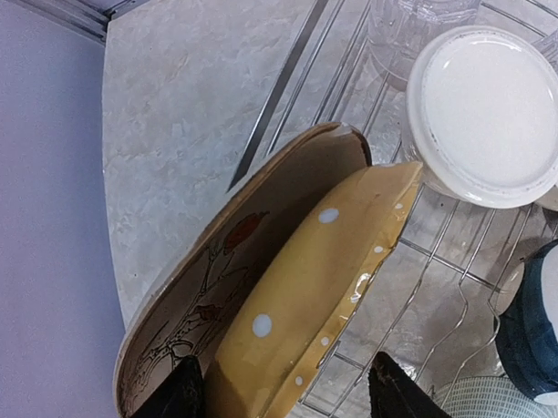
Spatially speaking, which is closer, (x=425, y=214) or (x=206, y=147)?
(x=425, y=214)

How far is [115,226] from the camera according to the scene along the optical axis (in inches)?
13.52

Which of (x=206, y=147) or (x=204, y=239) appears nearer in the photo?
(x=204, y=239)

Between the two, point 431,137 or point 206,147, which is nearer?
point 431,137

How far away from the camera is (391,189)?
86 mm

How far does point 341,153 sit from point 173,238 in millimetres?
224

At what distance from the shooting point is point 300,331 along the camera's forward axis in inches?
2.94

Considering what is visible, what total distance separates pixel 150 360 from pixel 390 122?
24.1cm

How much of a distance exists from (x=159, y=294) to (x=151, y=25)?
36.8 centimetres

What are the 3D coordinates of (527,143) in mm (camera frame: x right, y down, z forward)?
(125, -33, 127)

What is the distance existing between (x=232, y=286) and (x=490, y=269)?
0.215 metres

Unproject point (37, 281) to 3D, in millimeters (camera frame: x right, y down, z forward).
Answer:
(-259, 78, 273)

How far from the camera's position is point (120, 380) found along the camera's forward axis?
3.30 inches

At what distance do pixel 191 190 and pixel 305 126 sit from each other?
0.127 metres

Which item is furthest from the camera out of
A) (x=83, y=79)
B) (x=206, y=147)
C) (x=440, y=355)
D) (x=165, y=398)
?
(x=83, y=79)

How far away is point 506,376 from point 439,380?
0.095 meters

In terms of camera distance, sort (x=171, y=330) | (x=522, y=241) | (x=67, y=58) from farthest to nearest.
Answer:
1. (x=67, y=58)
2. (x=522, y=241)
3. (x=171, y=330)

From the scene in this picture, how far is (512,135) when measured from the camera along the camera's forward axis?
0.423 ft

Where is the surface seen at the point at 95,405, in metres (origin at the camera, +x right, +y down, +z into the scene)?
(-0.224, 0.238, 0.296)

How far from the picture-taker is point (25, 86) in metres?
0.275

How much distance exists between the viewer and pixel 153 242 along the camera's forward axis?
32.6cm

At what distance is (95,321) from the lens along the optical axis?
33.5 centimetres

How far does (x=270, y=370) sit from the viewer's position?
0.240 ft
